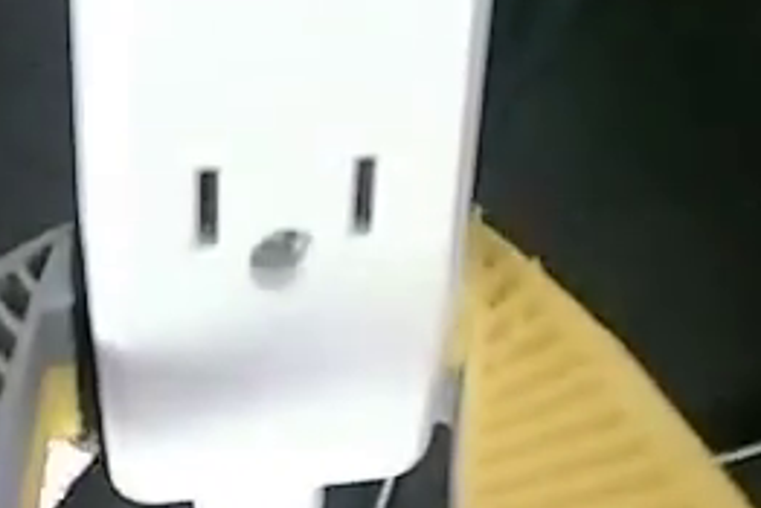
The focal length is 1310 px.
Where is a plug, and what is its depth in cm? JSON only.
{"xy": [274, 36], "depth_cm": 11.0}
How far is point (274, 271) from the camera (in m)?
0.117
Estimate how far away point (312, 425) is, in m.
0.124
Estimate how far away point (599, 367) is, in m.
0.110
